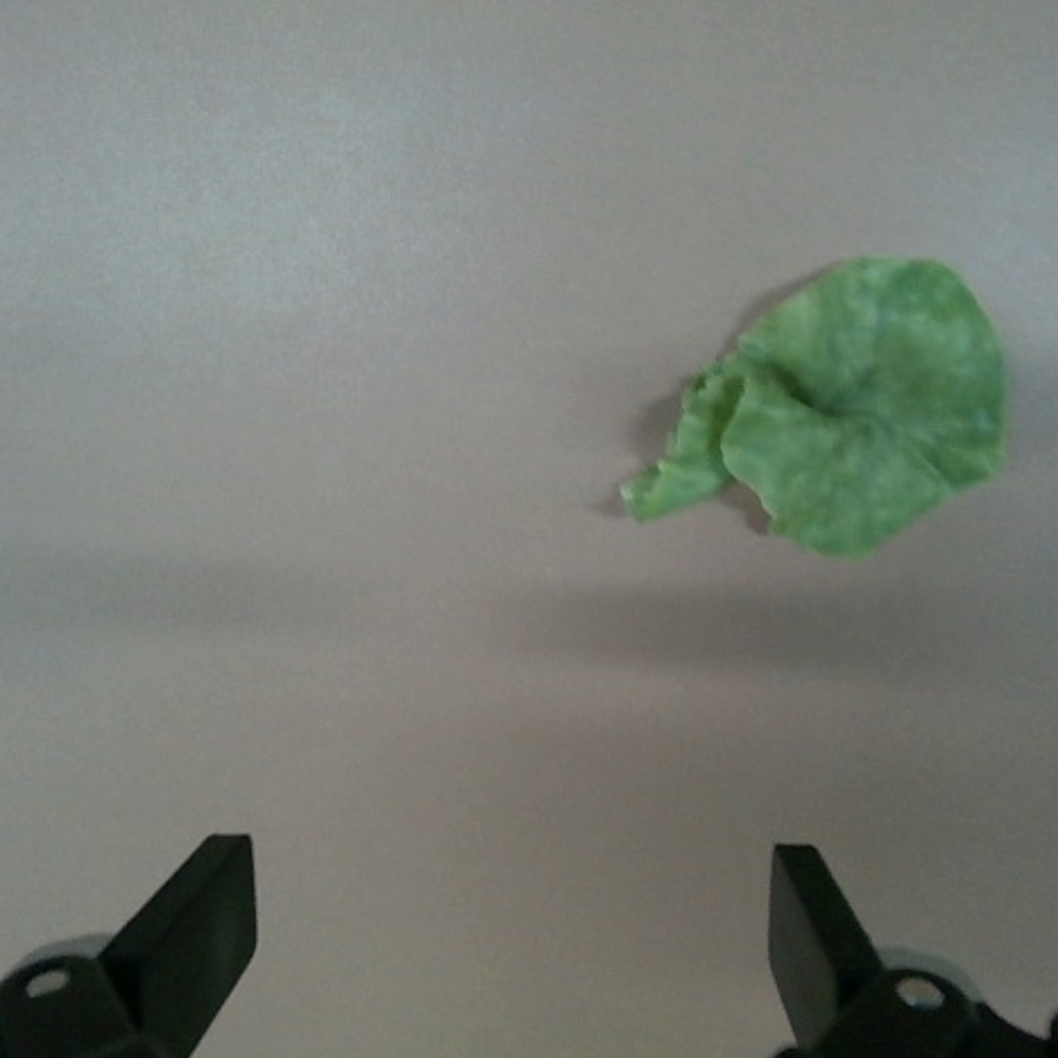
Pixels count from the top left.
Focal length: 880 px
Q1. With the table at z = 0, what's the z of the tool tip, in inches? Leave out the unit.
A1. 7.9

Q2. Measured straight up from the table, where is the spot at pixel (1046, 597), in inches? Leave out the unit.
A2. 0.0

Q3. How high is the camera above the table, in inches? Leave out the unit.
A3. 13.4

